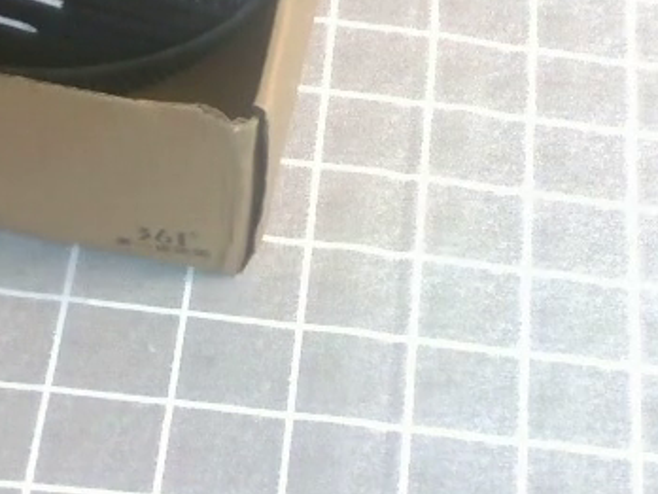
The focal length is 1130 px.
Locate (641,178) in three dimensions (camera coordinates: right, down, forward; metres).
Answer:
(0.144, -0.031, 0.524)

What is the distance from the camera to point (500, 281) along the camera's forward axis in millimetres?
492

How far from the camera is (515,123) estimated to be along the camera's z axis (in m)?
0.53

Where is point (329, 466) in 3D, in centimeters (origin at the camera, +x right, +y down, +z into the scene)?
(0.0, 8.7, 44.7)

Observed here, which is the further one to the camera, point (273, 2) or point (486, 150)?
point (486, 150)

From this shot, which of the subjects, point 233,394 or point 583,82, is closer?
point 233,394

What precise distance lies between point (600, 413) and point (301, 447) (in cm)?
12.6

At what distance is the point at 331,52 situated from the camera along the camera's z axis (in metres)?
0.54

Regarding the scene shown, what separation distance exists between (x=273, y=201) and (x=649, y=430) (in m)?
0.19

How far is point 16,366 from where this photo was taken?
0.45m

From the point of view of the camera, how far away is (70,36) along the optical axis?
0.43m

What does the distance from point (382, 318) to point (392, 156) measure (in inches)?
3.16

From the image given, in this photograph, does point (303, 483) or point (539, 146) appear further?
point (539, 146)

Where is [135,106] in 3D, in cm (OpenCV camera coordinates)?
(-6.1, -4.4, 36.6)

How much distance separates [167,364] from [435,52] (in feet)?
0.66

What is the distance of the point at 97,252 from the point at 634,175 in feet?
0.80

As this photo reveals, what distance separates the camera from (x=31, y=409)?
17.53 inches

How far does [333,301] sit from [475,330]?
62 millimetres

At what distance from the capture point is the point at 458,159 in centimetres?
51.8

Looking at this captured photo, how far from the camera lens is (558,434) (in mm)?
464

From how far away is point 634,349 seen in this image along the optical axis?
0.48 meters
